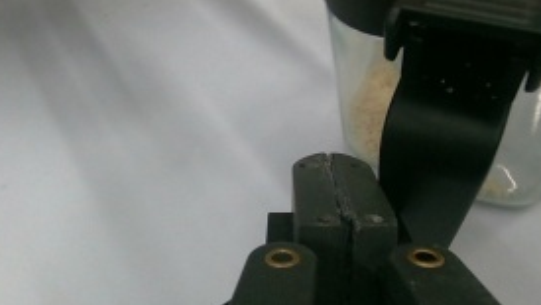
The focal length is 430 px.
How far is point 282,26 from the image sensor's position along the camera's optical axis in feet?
0.634

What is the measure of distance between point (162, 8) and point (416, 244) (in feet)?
0.612

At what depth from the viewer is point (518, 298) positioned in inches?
4.62

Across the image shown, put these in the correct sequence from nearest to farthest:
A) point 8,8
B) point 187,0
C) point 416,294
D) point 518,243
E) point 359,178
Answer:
point 416,294 → point 359,178 → point 518,243 → point 187,0 → point 8,8

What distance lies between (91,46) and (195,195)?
106 millimetres

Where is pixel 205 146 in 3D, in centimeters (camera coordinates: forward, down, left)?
(17.0, -0.2, 2.5)

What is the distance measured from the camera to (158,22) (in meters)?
0.212

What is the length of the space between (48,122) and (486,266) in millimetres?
186

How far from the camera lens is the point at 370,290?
0.244 feet

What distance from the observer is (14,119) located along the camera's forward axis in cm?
20.4

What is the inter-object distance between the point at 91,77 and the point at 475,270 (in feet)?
0.591

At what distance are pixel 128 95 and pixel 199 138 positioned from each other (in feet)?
0.148

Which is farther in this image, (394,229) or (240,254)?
(240,254)

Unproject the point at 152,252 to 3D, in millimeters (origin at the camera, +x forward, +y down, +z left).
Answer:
(153, 36, 42)

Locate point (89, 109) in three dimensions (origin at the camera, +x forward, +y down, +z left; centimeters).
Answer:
(19.5, -1.9, 8.0)

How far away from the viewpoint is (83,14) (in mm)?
228

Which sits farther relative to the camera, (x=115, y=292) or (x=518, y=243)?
(x=115, y=292)

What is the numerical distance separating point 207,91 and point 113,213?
0.062 metres

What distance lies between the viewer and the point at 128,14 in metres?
0.220

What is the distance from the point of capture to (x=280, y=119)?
169mm

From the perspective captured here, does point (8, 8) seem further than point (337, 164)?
Yes

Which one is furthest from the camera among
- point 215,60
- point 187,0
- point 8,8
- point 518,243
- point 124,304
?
point 8,8

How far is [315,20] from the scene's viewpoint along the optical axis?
190mm
